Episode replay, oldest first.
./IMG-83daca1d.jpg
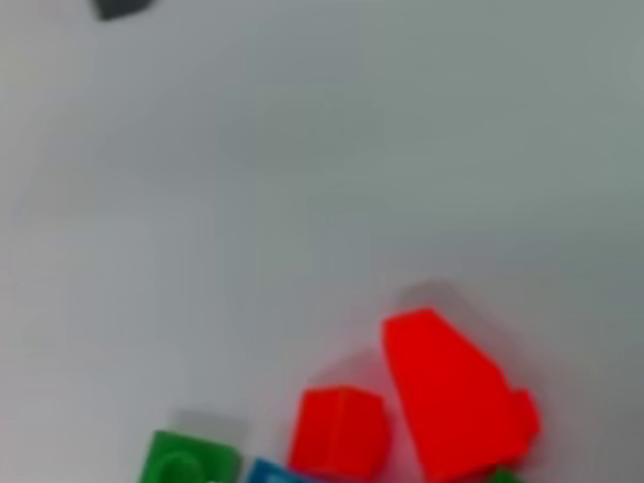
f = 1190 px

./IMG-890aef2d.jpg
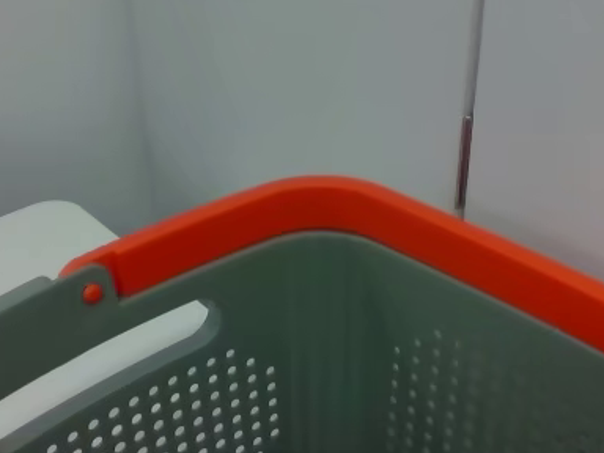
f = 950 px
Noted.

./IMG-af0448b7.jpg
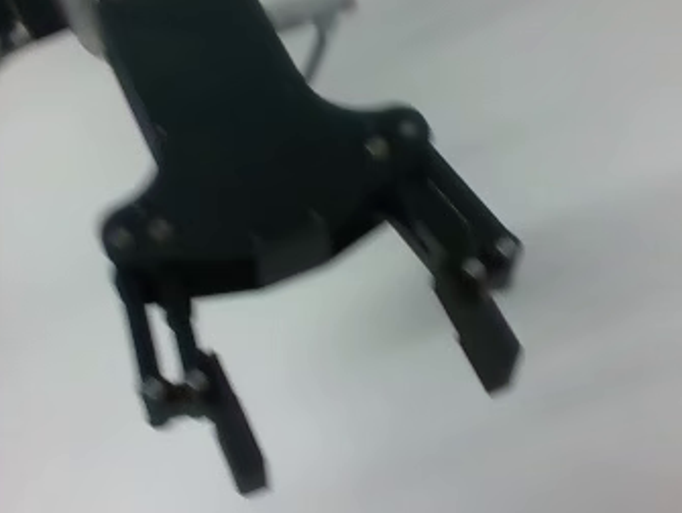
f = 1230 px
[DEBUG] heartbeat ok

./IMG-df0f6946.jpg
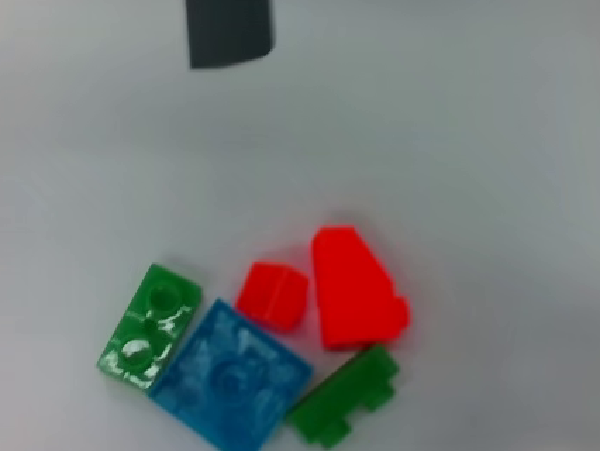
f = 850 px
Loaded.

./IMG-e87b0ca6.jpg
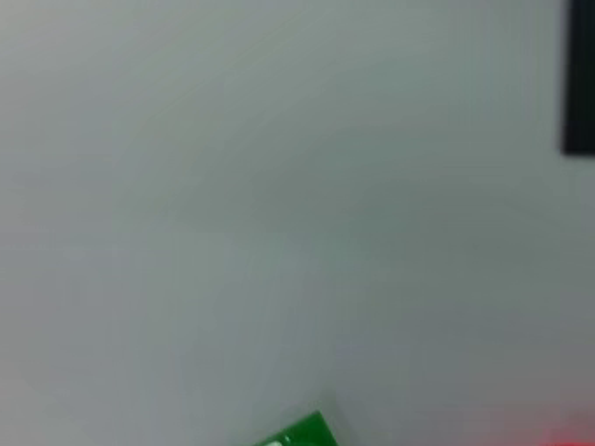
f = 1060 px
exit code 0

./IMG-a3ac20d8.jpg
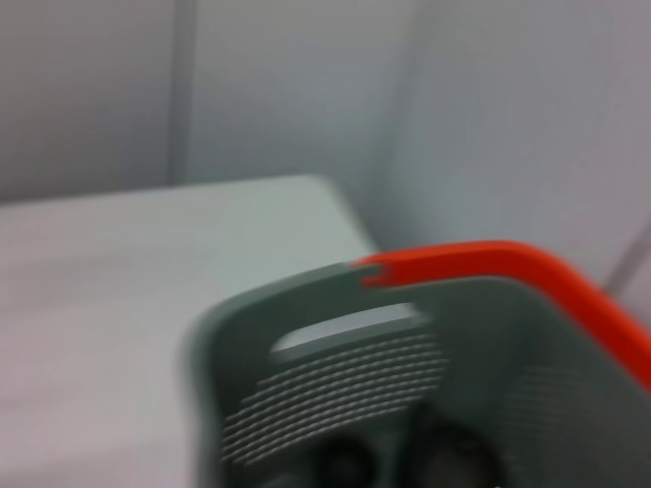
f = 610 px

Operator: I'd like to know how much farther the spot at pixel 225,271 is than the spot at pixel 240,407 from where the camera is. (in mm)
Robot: approx. 236 mm
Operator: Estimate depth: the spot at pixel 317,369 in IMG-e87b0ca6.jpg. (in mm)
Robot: approx. 200 mm
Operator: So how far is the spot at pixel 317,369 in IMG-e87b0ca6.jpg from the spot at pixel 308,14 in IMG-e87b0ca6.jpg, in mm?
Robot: approx. 73 mm
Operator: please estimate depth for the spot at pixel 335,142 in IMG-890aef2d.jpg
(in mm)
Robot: approx. 550 mm
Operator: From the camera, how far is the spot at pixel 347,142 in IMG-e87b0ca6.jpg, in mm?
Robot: approx. 212 mm
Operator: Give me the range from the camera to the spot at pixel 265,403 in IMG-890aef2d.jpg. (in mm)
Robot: approx. 463 mm
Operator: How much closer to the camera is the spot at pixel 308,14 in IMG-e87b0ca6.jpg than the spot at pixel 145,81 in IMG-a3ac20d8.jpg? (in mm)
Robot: 496 mm
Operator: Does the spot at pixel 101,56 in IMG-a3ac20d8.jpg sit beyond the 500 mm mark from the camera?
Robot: yes
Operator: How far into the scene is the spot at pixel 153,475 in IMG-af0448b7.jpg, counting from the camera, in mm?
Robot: approx. 475 mm
